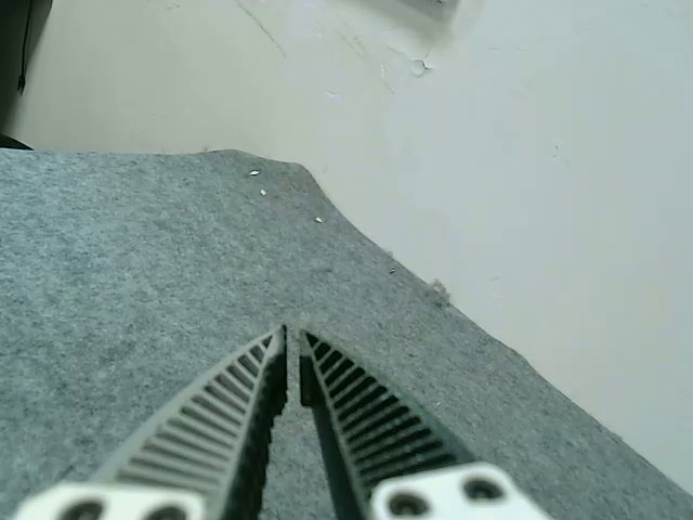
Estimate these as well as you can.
Q1. Which has the larger distance to the camera, the spot at (617, 405) or the spot at (306, 28)? Answer in JSON.
A1. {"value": "spot at (306, 28)"}

Q2. Is the spot at (493, 63) set back farther from the camera than the spot at (149, 294)? Answer in JSON.
A2. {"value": true}

Q3. Which is nearer to the camera, would you say: the spot at (619, 414) or the spot at (309, 98)? Answer in JSON.
A3. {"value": "spot at (619, 414)"}

